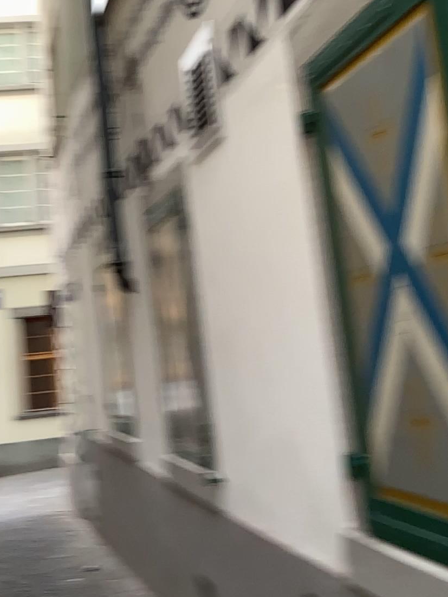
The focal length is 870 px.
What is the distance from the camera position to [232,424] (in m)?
4.23

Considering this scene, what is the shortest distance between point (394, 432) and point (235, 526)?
6.45 feet

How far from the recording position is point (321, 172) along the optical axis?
9.28ft

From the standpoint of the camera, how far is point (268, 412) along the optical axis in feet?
12.1

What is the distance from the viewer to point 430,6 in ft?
6.70

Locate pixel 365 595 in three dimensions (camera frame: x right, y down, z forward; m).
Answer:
(0.45, 0.92, 2.80)

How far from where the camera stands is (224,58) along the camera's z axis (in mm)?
3763

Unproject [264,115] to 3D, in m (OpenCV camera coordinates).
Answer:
(0.15, -0.70, 3.28)

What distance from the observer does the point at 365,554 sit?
2763 mm

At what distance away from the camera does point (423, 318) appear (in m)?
2.28

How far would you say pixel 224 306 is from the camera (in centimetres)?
418

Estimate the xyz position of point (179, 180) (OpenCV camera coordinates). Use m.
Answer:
(-0.25, -0.65, 4.79)

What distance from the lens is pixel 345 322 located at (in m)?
2.85
